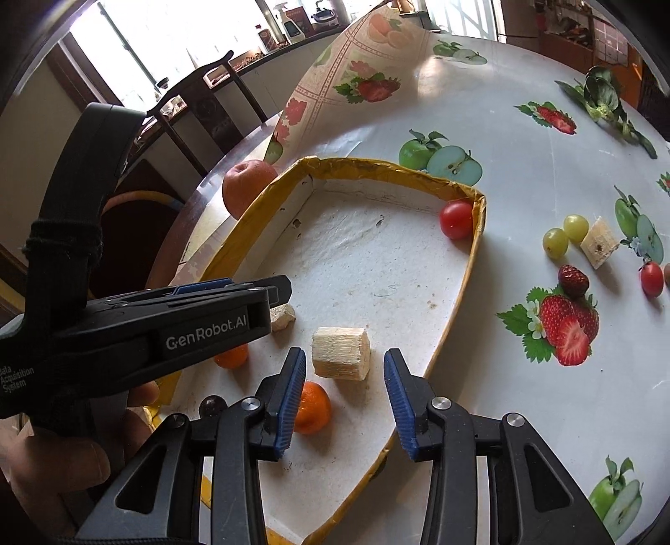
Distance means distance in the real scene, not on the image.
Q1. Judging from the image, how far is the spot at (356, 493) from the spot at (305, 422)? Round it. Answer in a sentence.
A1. The estimated distance from the spot at (305, 422) to the spot at (356, 493) is 5 cm.

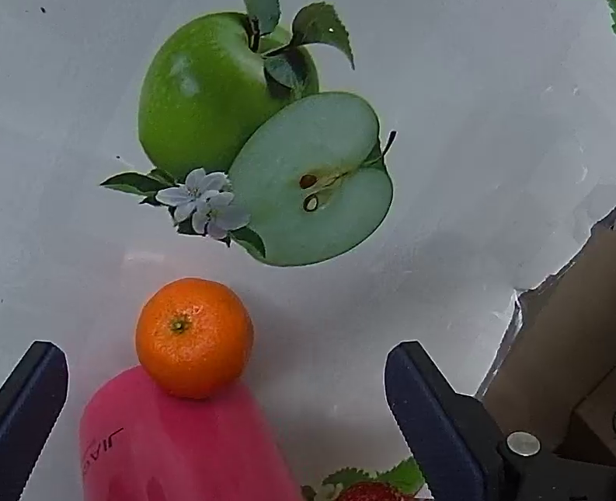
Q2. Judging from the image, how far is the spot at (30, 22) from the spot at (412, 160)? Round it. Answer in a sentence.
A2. The estimated distance from the spot at (412, 160) to the spot at (30, 22) is 12 cm.

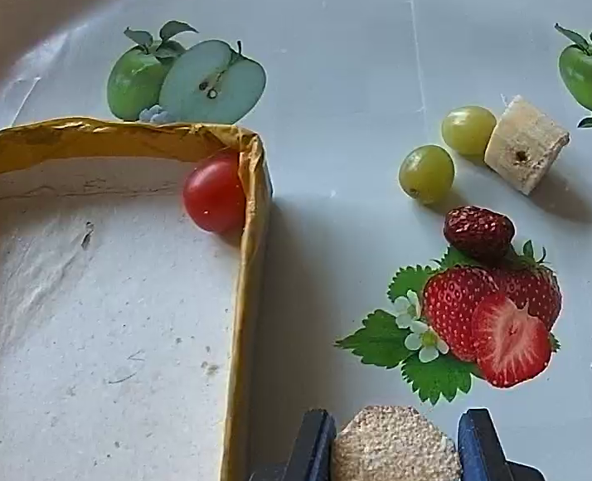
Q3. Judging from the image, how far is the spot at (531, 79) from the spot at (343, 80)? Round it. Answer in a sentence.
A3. The estimated distance from the spot at (343, 80) to the spot at (531, 79) is 10 cm.

